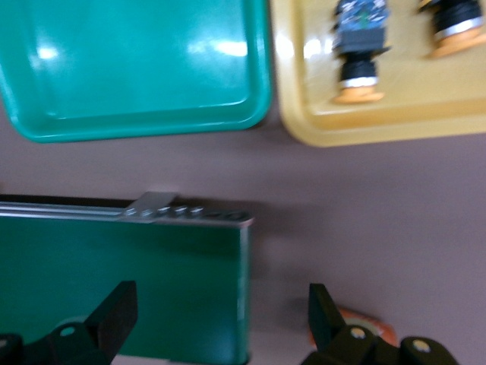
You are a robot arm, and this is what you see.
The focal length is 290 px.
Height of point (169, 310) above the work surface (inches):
2.6
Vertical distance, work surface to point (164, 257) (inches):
2.6
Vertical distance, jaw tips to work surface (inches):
5.7
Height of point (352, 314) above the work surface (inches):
0.0
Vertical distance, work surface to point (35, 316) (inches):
2.7
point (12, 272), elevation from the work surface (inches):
2.7
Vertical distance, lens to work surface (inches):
11.1
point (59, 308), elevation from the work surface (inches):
2.7
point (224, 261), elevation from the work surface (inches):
2.6
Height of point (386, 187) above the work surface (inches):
0.0
